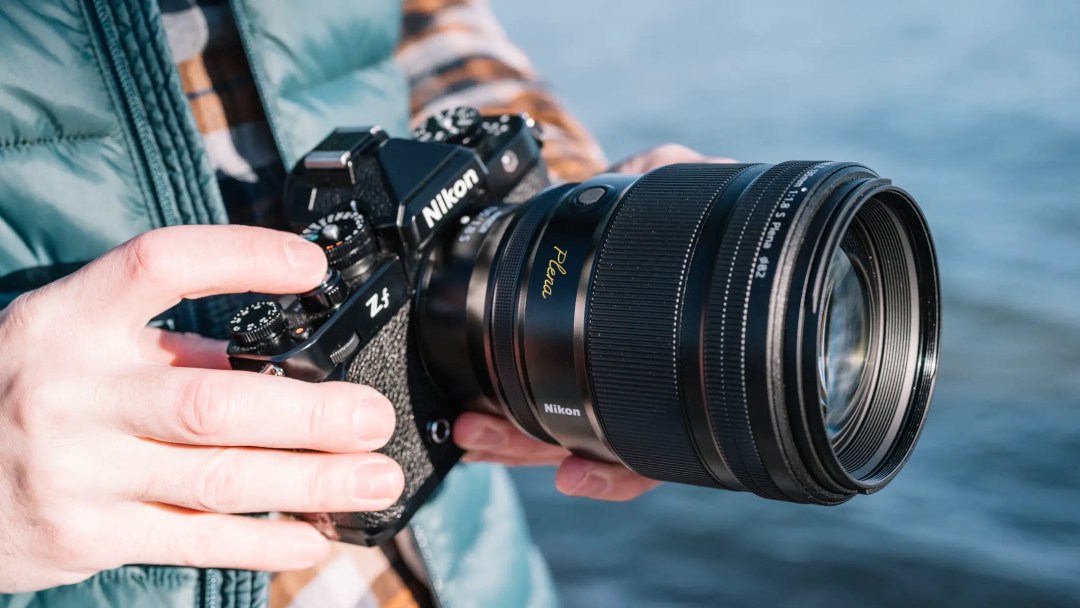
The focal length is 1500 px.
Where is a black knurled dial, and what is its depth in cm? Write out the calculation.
Location: (342, 238)
Endpoints: (305, 229), (377, 246)
Size in the image = sqrt((377 - 305)^2 + (246 - 229)^2) = 74 px
Actual size ≈ 2.3 cm
Depth = focal length * actual size / size in the image = 1500 * 2.3 / 74 = 46.6 cm
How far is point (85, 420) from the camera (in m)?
0.410
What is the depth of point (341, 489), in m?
0.447
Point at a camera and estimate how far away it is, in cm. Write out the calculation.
Location: (611, 313)
Endpoints: (244, 308), (935, 346)
Size in the image = sqrt((935 - 244)^2 + (346 - 308)^2) = 692 px
Actual size ≈ 21.4 cm
Depth = focal length * actual size / size in the image = 1500 * 21.4 / 692 = 46.4 cm
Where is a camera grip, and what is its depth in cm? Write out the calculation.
Location: (407, 437)
Endpoints: (381, 541), (409, 301)
Size in the image = sqrt((409 - 381)^2 + (541 - 301)^2) = 242 px
Actual size ≈ 8.0 cm
Depth = focal length * actual size / size in the image = 1500 * 8.0 / 242 = 49.6 cm
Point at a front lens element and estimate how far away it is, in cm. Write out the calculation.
Location: (844, 343)
Endpoints: (835, 443), (844, 248)
Size in the image = sqrt((844 - 835)^2 + (443 - 248)^2) = 195 px
Actual size ≈ 6.1 cm
Depth = focal length * actual size / size in the image = 1500 * 6.1 / 195 = 46.9 cm
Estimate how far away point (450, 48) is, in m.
0.628
